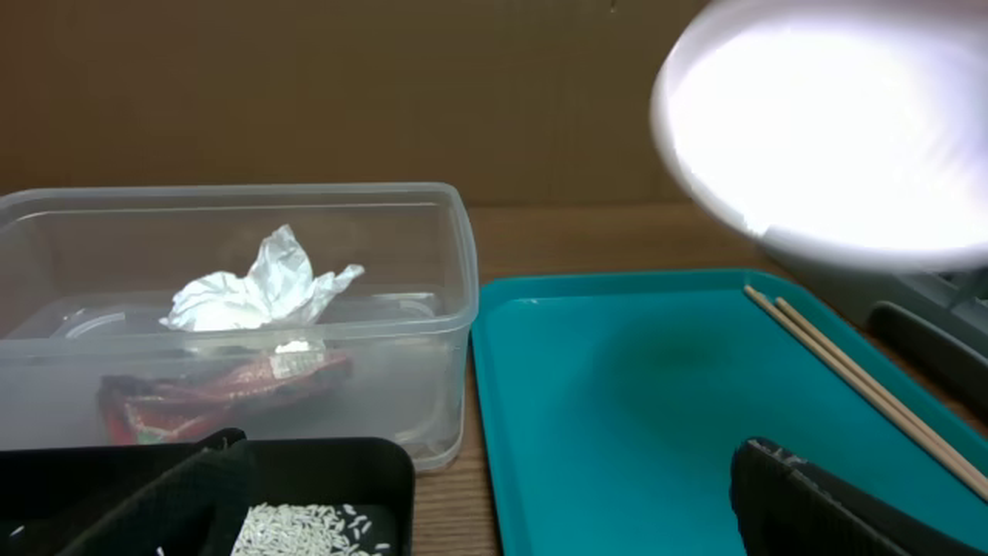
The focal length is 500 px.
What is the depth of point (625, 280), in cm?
45.9
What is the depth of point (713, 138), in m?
0.246
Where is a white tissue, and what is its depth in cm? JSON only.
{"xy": [280, 298], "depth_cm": 34.4}
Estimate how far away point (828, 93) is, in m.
0.247
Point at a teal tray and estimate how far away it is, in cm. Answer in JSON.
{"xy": [639, 369], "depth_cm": 37.2}
